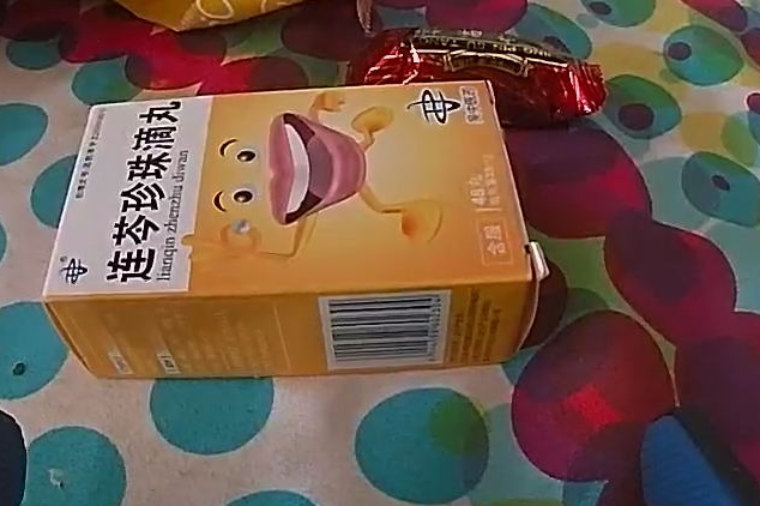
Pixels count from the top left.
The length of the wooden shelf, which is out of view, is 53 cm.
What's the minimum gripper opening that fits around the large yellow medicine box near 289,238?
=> about 5.5 cm
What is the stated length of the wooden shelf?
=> The stated length of the wooden shelf is 53 cm.
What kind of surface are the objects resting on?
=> A colorful, dotted patterned cloth
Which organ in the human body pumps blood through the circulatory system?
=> The heart
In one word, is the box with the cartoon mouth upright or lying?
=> Lying
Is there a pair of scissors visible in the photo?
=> No, there is no pair of scissors visible.
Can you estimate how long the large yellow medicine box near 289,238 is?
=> about 8.3 cm
